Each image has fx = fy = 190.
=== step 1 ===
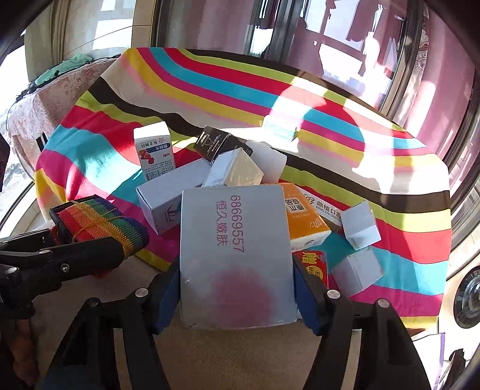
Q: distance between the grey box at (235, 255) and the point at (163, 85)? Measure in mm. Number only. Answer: 447
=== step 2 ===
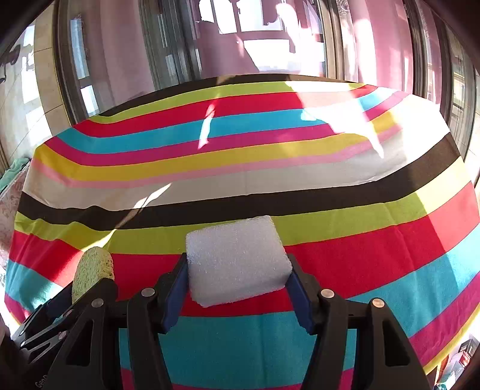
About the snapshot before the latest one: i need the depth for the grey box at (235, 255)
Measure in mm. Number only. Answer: 96
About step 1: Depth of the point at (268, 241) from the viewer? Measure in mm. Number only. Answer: 98
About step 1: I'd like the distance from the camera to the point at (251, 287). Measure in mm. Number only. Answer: 89
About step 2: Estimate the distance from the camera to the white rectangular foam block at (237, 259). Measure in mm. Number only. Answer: 103
